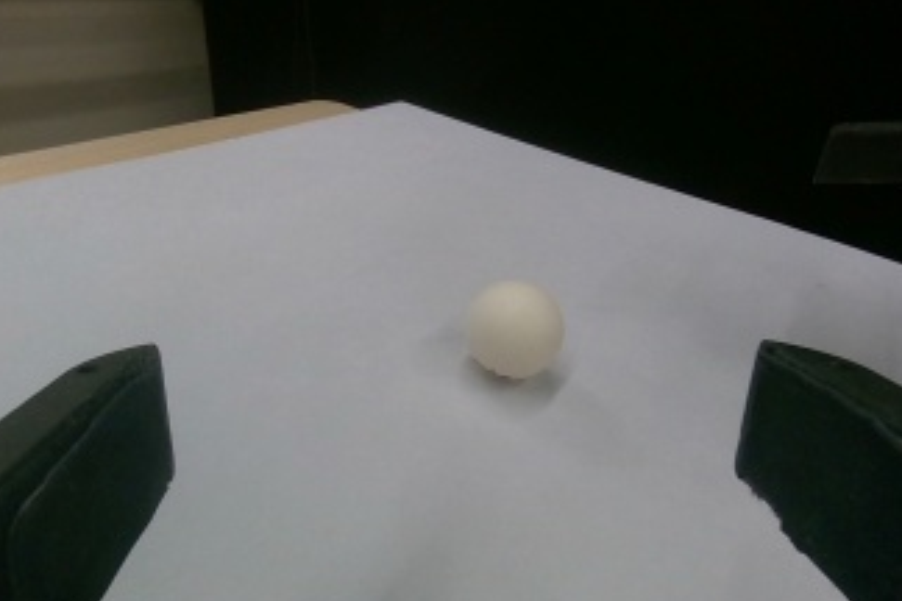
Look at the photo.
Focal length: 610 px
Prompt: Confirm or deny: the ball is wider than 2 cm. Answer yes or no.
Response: Yes

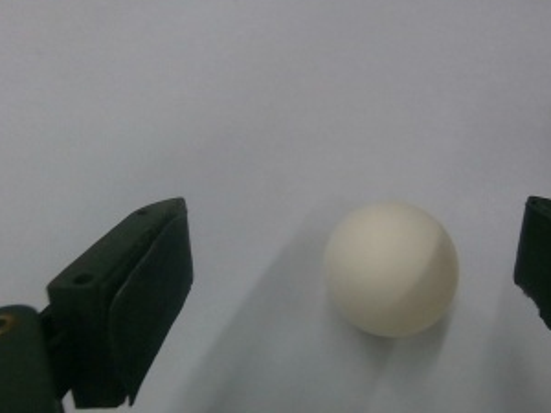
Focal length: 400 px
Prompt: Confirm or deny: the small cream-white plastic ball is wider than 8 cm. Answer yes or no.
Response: No

